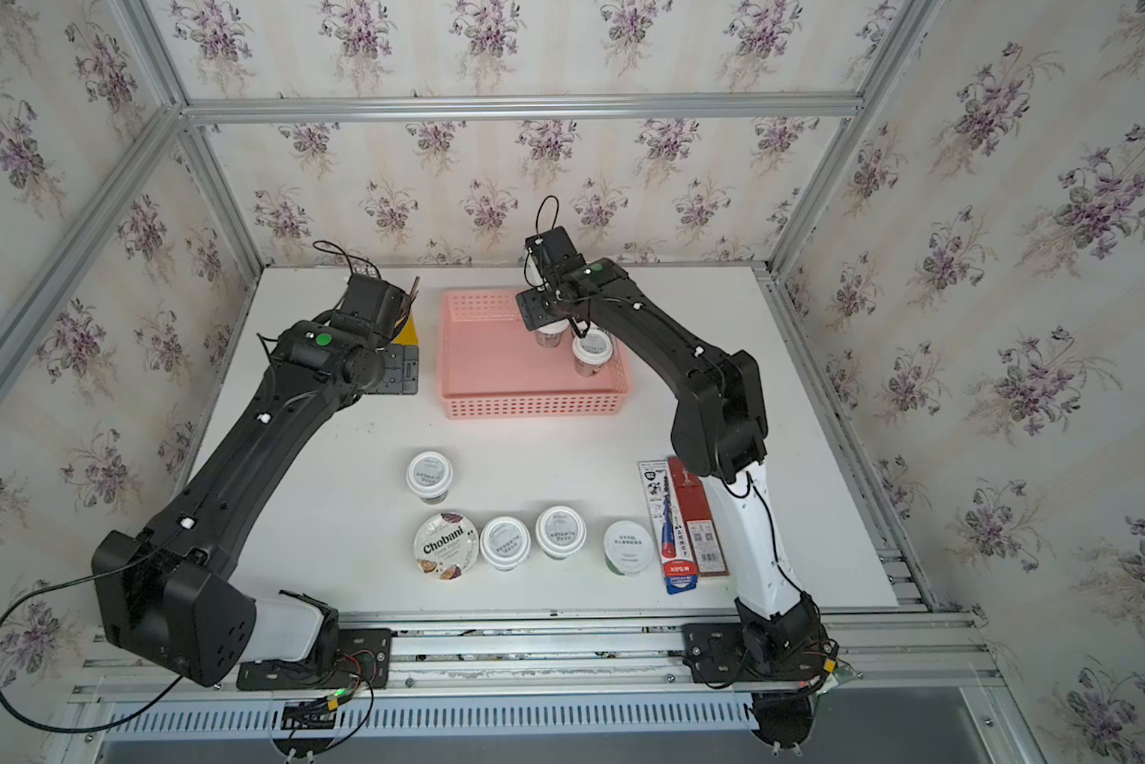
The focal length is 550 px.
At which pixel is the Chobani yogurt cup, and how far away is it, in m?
(446, 545), 0.799 m
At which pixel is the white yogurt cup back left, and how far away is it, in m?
(430, 476), 0.848 m
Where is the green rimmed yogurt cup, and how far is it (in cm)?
(628, 546), 78.8 cm
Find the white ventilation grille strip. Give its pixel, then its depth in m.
(625, 718), 0.709 m
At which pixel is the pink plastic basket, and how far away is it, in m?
(487, 371), 1.046 m
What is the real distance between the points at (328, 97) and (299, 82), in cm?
5.1
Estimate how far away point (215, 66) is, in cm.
91.8
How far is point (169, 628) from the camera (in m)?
0.396
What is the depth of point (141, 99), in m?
0.874
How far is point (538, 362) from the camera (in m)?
1.068
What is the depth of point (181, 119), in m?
0.942
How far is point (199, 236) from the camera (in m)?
1.056
